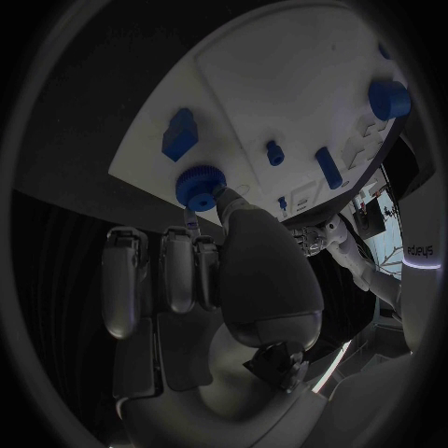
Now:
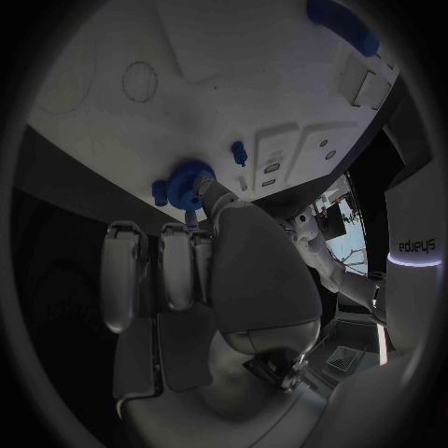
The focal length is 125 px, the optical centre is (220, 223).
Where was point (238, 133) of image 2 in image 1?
[281, 194]
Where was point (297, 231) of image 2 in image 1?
[327, 236]
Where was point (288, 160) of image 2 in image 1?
[313, 195]
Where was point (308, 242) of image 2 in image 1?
[339, 245]
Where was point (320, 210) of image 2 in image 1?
[359, 206]
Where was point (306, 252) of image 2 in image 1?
[337, 254]
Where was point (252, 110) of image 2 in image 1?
[289, 185]
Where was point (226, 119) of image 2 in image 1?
[276, 191]
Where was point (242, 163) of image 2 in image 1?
[284, 209]
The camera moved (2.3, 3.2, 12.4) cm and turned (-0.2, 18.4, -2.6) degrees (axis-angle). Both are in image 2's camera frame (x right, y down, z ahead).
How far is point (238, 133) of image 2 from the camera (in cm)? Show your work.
Match in image 1: (281, 194)
Lens distortion: too large to triangulate
Depth ≈ 11.1 cm
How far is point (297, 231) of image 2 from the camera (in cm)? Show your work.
Match in image 1: (327, 236)
Lens distortion: too large to triangulate
Depth ≈ 33.5 cm
